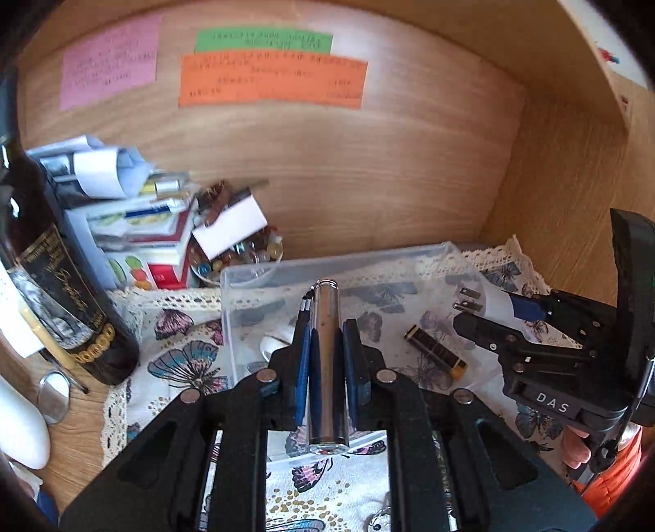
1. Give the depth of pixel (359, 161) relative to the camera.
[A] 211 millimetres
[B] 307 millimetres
[B]
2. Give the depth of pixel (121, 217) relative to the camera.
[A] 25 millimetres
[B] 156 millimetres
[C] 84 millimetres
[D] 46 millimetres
[B]
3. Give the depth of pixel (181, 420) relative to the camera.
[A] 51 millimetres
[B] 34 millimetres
[A]
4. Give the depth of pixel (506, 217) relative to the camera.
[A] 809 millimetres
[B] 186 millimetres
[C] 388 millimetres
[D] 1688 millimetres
[C]
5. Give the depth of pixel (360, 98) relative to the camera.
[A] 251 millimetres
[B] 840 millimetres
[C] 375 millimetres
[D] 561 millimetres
[A]
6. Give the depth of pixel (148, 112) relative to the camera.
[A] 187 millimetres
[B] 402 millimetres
[A]
